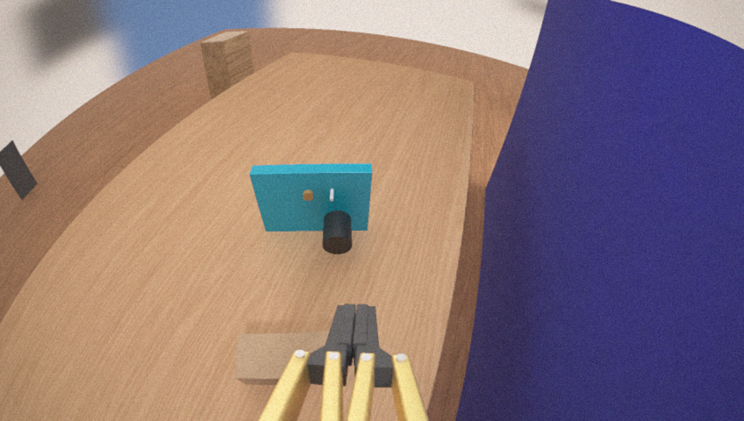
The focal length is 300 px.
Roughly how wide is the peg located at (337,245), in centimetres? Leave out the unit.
5.3
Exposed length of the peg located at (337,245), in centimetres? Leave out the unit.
6.1
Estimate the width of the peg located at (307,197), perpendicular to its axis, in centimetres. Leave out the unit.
1.8
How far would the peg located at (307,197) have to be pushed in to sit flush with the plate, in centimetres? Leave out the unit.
0.8
